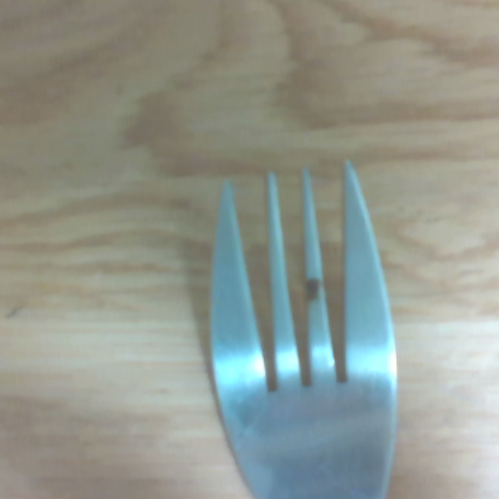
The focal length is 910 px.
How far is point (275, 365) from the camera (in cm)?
14.4
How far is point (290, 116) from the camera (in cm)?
14.5
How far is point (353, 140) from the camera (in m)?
0.145
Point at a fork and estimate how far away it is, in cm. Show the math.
Position in the image: (312, 440)
Endpoints: (217, 393), (396, 376)
Apparent span = √((396 − 217)² + (393 − 376)²) = 180 px
True span ≈ 2.8 cm
Depth = focal length × true span ÷ apparent span = 910 × 2.8 ÷ 180 = 14.2 cm
